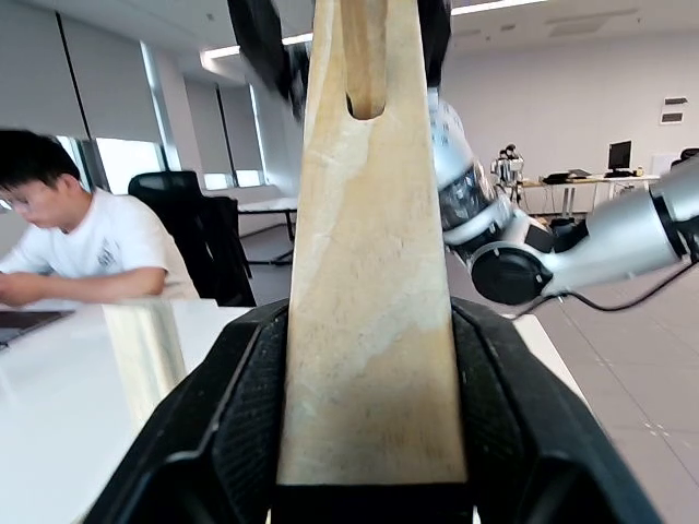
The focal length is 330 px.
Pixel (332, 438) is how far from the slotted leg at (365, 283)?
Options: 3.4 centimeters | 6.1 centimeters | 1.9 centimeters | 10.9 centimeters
3.4 centimeters
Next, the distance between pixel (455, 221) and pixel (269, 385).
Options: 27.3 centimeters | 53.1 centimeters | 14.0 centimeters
27.3 centimeters
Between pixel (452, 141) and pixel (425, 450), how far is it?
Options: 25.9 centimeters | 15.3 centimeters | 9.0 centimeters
25.9 centimeters
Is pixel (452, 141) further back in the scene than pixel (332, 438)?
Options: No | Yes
Yes
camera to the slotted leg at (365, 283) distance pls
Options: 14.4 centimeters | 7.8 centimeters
7.8 centimeters
